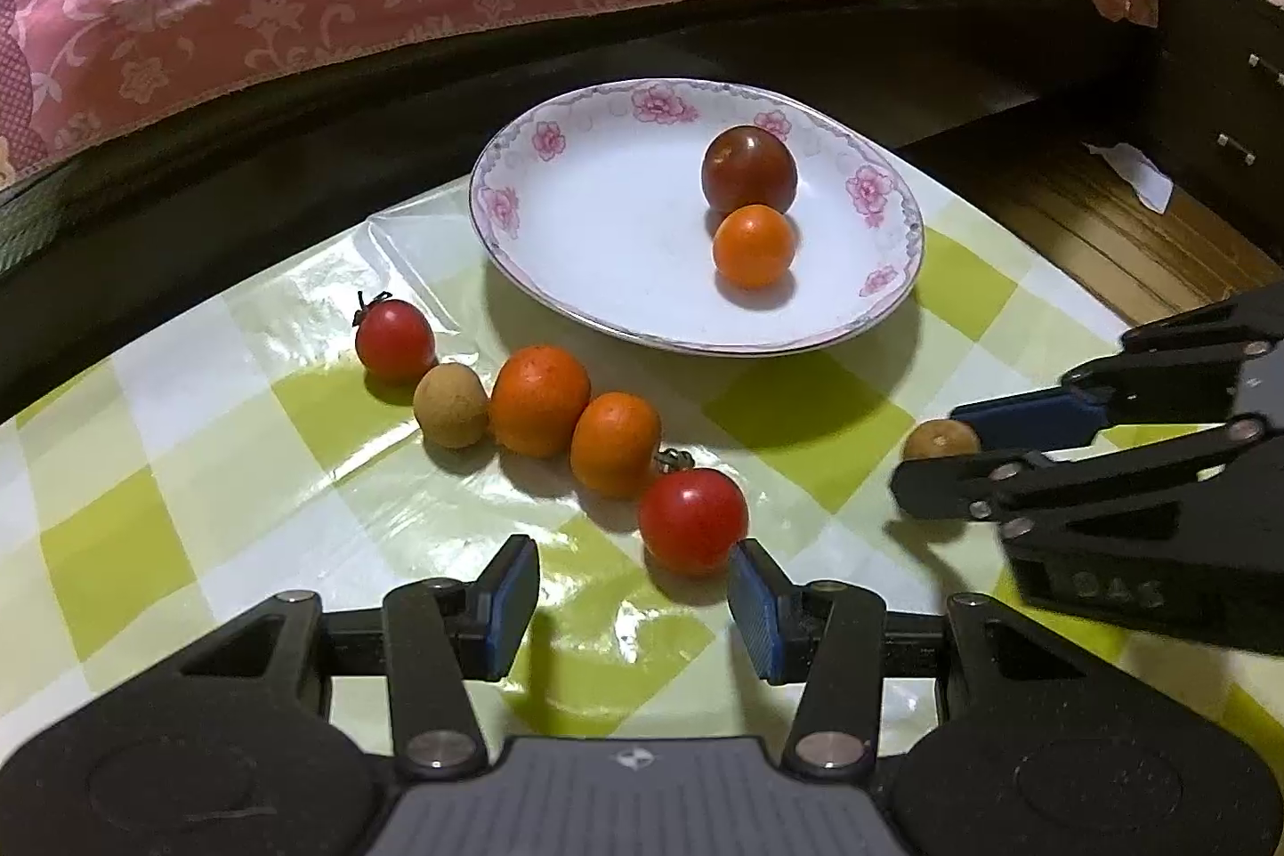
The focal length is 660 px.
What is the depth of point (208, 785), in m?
0.046
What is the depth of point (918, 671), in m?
0.090
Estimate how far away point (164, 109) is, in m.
0.199
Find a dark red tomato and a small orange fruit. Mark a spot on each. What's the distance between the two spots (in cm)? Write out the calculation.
Dark red tomato: pixel (749, 167), depth ≈ 25.4 cm
Small orange fruit: pixel (620, 428), depth ≈ 18.9 cm
Gap in the image plane ≈ 11.3 cm
Depth gap = 25.4 − 18.9 = 6.5 cm
Distance = √(gap in the image plane² + depth gap²) = √(11.3² + 6.5²) = 13.0 cm
